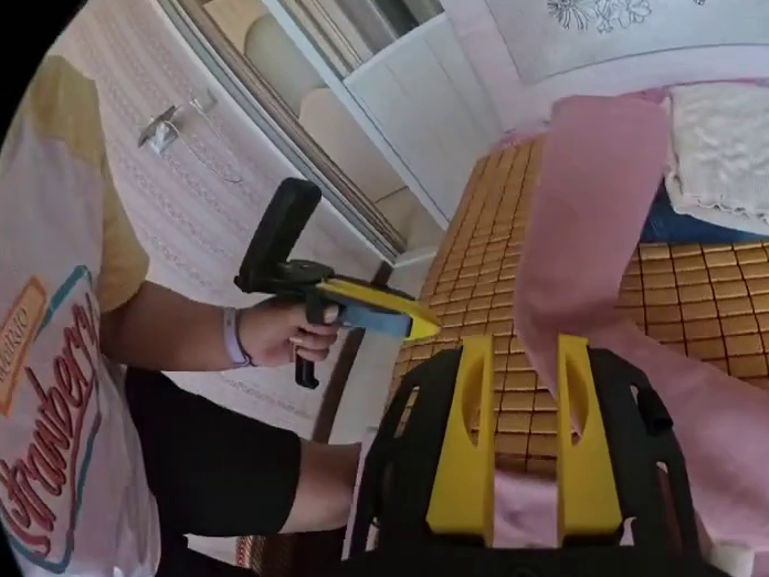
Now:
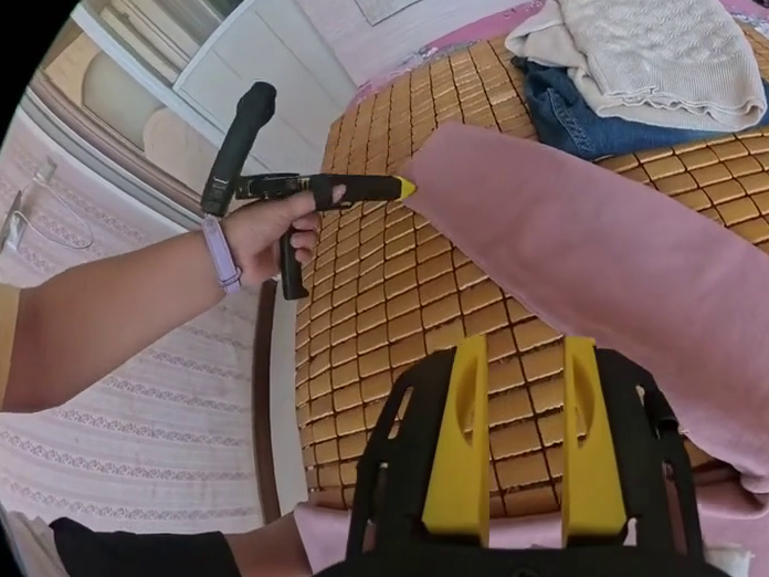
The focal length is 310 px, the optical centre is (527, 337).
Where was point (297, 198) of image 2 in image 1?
moved
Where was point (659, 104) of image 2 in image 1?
[726, 208]
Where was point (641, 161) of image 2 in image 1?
[703, 251]
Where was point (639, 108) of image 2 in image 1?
[709, 210]
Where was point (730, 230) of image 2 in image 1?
[756, 317]
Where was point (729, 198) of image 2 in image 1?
[765, 291]
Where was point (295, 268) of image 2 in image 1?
moved
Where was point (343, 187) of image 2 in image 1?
moved
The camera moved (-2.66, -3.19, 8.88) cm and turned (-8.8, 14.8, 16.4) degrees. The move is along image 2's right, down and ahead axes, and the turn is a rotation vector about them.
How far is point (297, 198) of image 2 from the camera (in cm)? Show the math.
In image 1: it moved, so can't triangulate
Depth ≈ 21.1 cm
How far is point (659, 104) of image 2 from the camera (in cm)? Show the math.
In image 1: (726, 208)
Lens distortion: too large to triangulate
Depth ≈ 21.5 cm
